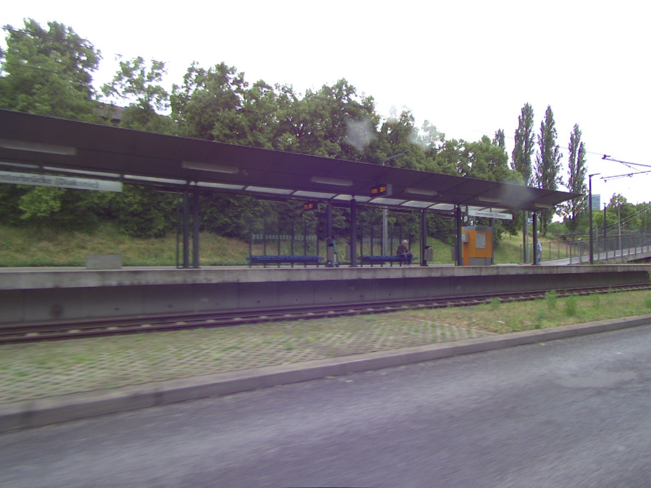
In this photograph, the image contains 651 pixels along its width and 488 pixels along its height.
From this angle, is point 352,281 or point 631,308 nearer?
point 631,308

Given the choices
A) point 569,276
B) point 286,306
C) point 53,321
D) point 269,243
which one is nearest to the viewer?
point 53,321

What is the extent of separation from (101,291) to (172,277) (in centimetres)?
168

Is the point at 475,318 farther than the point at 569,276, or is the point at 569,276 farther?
the point at 569,276

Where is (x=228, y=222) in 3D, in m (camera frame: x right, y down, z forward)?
(-8.34, -1.80, 34.77)

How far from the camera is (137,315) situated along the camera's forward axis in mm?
8825

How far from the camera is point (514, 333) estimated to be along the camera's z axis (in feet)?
21.5

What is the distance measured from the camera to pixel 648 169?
51.0ft

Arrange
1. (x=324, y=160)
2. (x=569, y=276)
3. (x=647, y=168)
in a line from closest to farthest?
(x=324, y=160)
(x=647, y=168)
(x=569, y=276)

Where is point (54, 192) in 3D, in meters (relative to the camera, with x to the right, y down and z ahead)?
(-17.27, -3.12, 25.80)

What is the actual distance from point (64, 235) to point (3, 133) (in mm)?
20826

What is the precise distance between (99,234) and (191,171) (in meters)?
20.6

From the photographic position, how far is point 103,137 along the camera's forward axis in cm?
983

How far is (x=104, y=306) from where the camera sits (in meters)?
9.58

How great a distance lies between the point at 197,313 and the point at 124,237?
75.6 ft

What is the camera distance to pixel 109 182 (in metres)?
11.9

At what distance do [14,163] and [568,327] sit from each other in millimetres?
13830

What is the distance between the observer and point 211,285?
35.5 ft

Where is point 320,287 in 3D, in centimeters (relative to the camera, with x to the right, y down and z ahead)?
(-15, 131, 1254)

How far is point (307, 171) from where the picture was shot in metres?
13.3

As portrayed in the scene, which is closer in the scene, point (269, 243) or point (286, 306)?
point (286, 306)

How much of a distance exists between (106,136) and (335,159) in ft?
20.6

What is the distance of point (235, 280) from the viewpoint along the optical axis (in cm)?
1053
